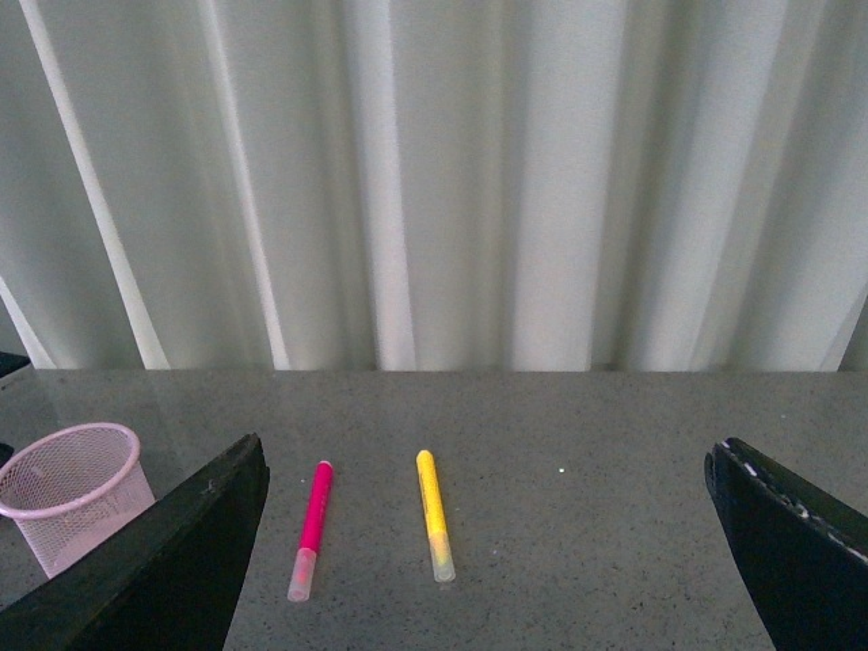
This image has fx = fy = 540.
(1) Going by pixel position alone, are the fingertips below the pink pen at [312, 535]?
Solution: no
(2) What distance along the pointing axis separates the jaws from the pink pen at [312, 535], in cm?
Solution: 21.2 centimetres
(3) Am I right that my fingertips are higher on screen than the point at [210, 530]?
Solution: yes
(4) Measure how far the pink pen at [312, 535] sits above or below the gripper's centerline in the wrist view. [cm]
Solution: 28.3 centimetres down
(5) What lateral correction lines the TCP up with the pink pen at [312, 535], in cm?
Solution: 10.6 centimetres to the left
